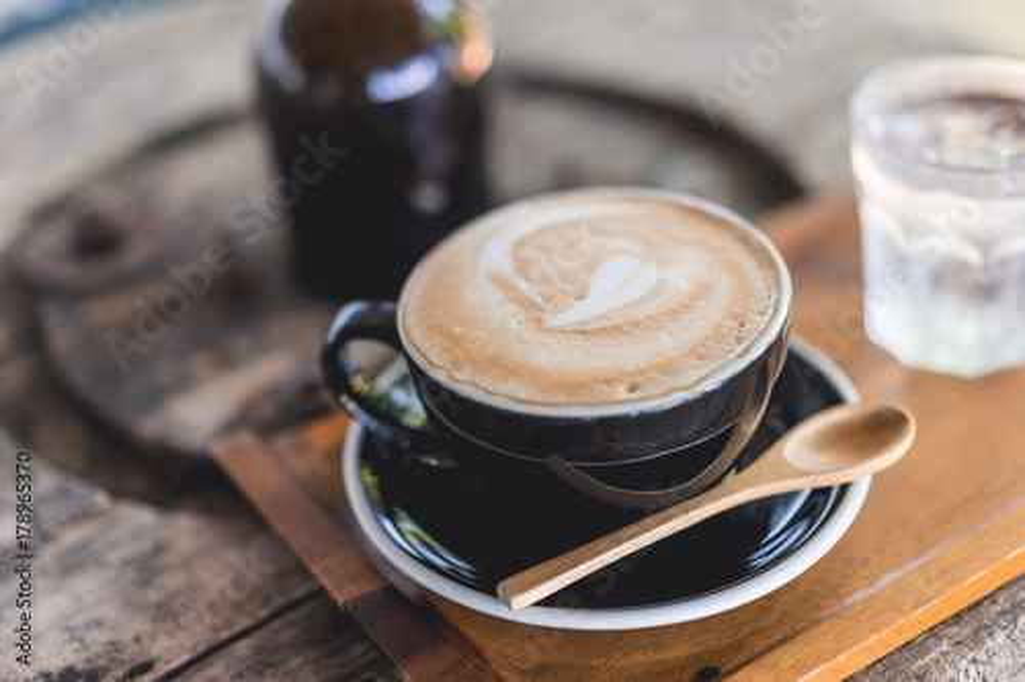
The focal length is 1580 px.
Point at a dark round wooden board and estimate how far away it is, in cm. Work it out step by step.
Location: (228, 252)
Endpoints: (44, 338), (751, 142)
Apparent size = sqrt((751 - 44)**2 + (338 - 142)**2) = 734 px
Physical size ~ 30.1 cm
Depth = focal length * physical size / apparent size = 1580 * 30.1 / 734 = 64.8 cm
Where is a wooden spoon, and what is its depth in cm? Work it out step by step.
Location: (765, 478)
Endpoints: (499, 597), (909, 416)
Apparent size = sqrt((909 - 499)**2 + (597 - 416)**2) = 448 px
Physical size ~ 12.2 cm
Depth = focal length * physical size / apparent size = 1580 * 12.2 / 448 = 43.0 cm
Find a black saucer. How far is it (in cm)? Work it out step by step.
Location: (568, 521)
Endpoints: (388, 533), (847, 492)
Apparent size = sqrt((847 - 388)**2 + (533 - 492)**2) = 461 px
Physical size ~ 12.5 cm
Depth = focal length * physical size / apparent size = 1580 * 12.5 / 461 = 42.8 cm
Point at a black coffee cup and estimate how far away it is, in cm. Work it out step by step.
Location: (572, 435)
Endpoints: (331, 390), (761, 410)
Apparent size = sqrt((761 - 331)**2 + (410 - 390)**2) = 430 px
Physical size ~ 11.3 cm
Depth = focal length * physical size / apparent size = 1580 * 11.3 / 430 = 41.5 cm
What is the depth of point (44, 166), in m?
0.706
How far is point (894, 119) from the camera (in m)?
0.527
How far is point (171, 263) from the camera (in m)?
0.647
